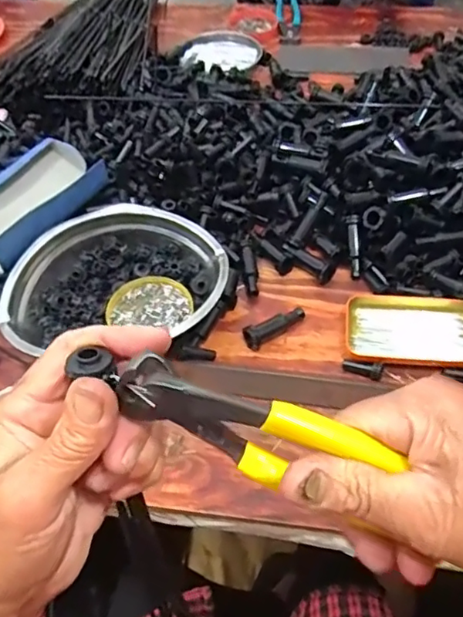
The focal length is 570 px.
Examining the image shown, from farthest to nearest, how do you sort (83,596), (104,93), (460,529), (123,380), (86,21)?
(83,596) > (86,21) > (104,93) > (123,380) > (460,529)

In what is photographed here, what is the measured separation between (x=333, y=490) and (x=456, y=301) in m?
0.422

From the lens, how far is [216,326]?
0.594 m

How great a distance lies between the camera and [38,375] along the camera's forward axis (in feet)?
0.808

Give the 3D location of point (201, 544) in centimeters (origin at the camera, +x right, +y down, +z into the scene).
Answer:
(-6.5, 50.3, 118.2)

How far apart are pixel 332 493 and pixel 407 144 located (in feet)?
1.829

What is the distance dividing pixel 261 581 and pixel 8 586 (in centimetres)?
101.3

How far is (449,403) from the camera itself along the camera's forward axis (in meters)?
0.211

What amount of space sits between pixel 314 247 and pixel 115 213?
0.744 feet

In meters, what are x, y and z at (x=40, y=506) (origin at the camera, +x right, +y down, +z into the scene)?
(-0.075, 0.078, 0.223)

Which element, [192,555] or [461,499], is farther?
[192,555]

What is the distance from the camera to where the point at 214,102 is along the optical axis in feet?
2.479

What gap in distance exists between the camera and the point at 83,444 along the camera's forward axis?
228 mm

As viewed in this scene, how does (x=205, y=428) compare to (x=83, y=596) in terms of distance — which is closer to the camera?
(x=205, y=428)

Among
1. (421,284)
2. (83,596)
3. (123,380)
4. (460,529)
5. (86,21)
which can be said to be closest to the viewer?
(460,529)

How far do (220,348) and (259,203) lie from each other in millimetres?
196

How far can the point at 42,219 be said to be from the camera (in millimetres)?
626

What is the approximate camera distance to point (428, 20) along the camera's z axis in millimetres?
1038

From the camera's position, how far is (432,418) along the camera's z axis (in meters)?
0.210

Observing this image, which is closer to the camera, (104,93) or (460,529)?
(460,529)

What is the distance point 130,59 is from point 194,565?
96.2cm

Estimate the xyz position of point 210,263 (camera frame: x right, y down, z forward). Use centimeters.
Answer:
(-2.2, -4.6, 59.2)

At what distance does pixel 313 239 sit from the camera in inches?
26.20
